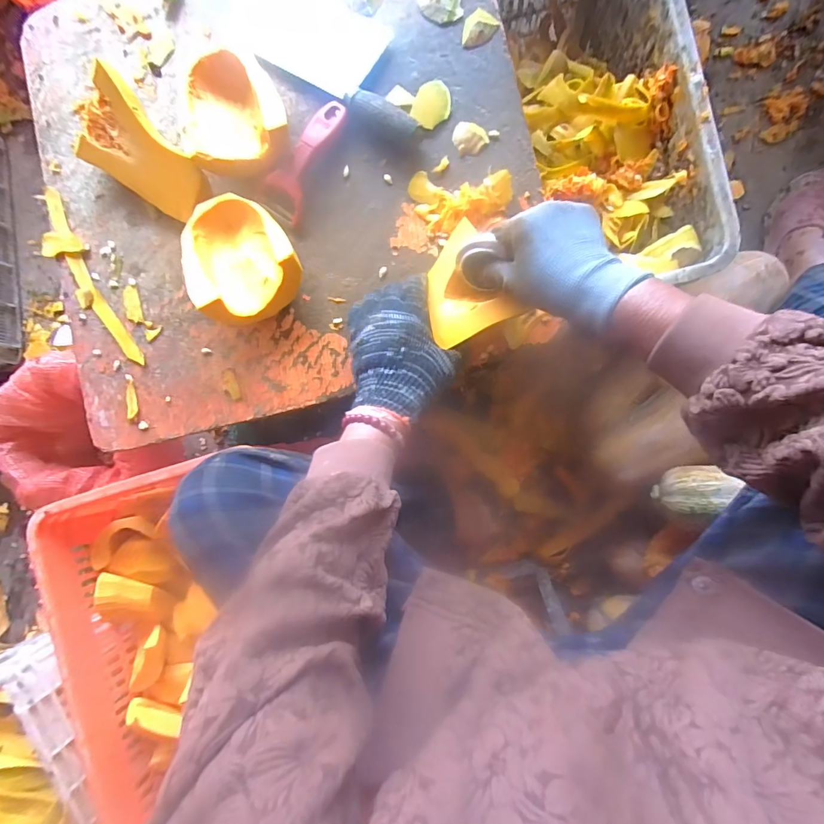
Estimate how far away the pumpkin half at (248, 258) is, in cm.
46.3
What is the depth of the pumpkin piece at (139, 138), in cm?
48.6
